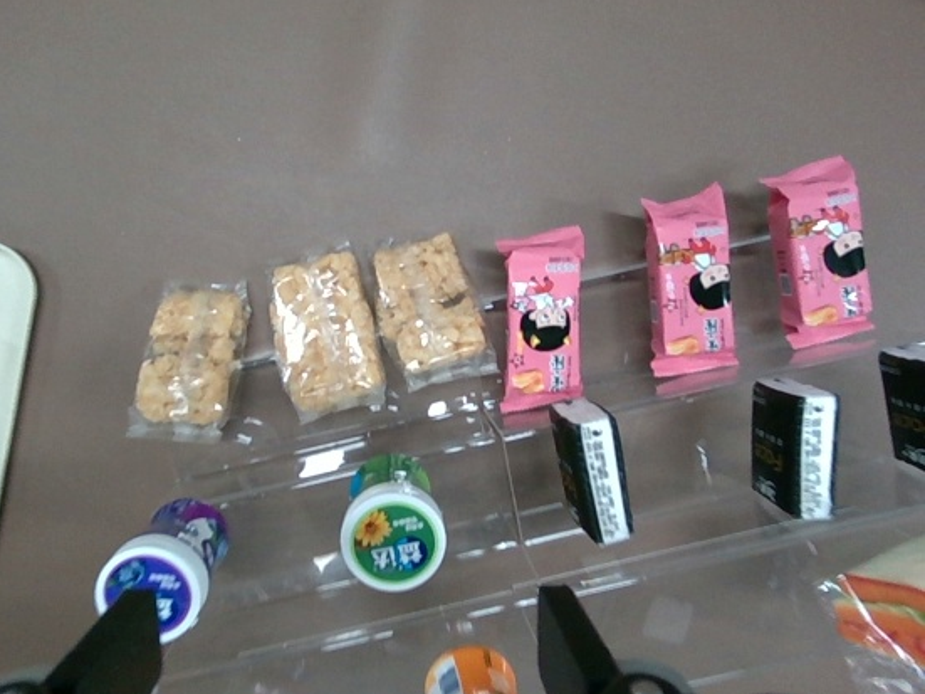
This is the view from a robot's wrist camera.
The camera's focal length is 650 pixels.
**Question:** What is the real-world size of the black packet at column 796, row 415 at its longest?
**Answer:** Roughly 0.077 meters at its longest.

